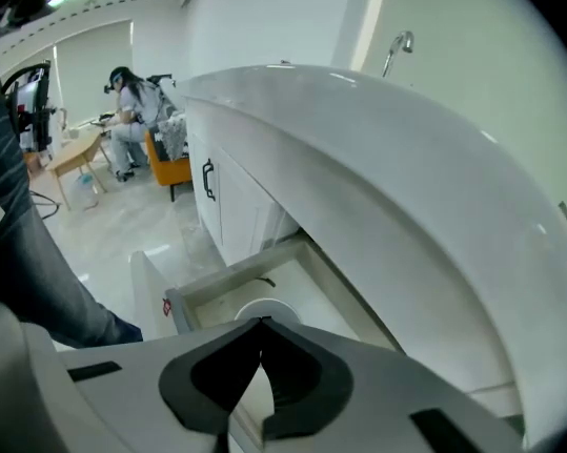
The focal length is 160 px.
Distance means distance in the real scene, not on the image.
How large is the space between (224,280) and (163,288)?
81mm

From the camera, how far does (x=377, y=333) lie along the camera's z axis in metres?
0.187

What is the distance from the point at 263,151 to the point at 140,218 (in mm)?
1170

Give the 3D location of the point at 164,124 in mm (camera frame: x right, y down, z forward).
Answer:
(-674, -623, 691)

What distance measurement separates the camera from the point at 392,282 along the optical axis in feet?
0.338

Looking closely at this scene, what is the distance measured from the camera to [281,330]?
0.082 m

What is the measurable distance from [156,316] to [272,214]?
0.621 ft

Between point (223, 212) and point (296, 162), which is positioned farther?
point (223, 212)

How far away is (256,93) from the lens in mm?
142

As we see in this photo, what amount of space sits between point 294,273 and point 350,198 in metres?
0.202

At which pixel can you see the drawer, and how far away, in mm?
(226, 282), 207 mm

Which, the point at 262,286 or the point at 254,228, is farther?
the point at 254,228

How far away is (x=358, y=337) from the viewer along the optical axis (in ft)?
0.721

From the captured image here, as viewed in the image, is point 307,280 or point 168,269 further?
point 168,269

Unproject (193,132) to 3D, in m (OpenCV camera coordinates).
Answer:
(-0.320, -0.352, 0.478)

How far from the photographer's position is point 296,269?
0.291 m

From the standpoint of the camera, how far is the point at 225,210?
0.414 m

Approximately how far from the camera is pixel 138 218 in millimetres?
842
